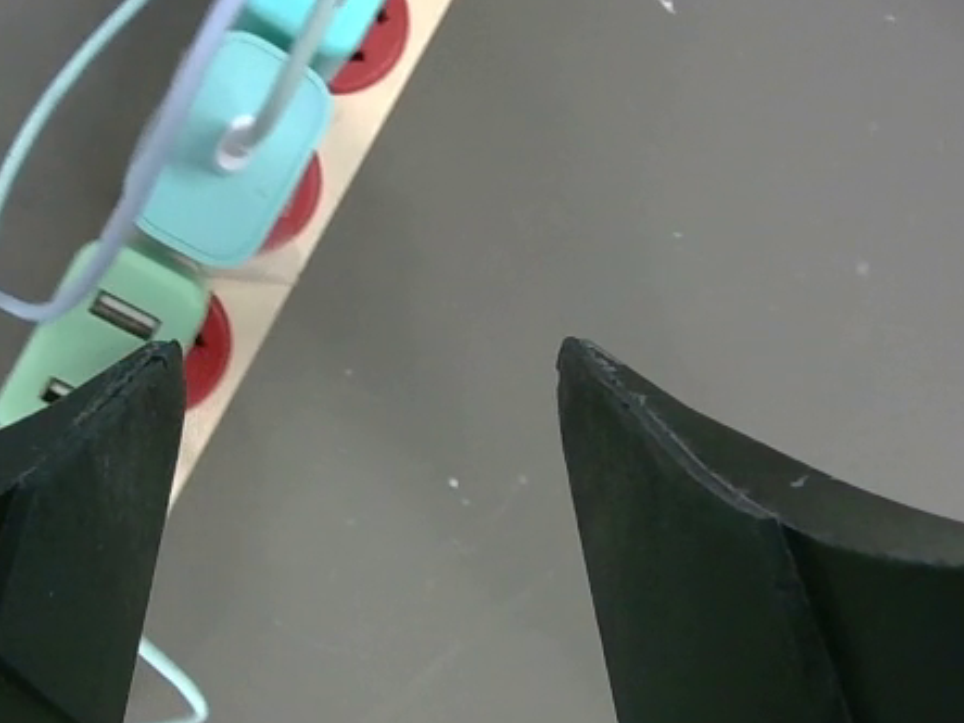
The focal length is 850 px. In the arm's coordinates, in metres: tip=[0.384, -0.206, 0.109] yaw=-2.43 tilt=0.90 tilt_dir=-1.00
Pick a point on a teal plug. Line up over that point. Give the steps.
Teal plug: at (150, 300)
Going straight down, the gripper lands at: (316, 327)
Error right in the image ~ -0.038 m
Error up in the image ~ 0.011 m
Image right, in the arm's axes = (cos(yaw), sin(yaw)) = (cos(-2.43), sin(-2.43)) = (-0.757, -0.653)
Image up, in the arm's axes = (-sin(yaw), cos(yaw)) = (0.653, -0.757)
Move = error right * image right + error up * image up = -0.038 * (-0.757, -0.653) + 0.011 * (0.653, -0.757) = (0.036, 0.016) m
Target = tip + move = (0.384, -0.206) + (0.036, 0.016) = (0.420, -0.190) m
Length of the move = sqrt(0.036**2 + 0.016**2) = 0.039 m
Lined up before moving (within 0.02 m)? 0.039 >= 0.02, so no
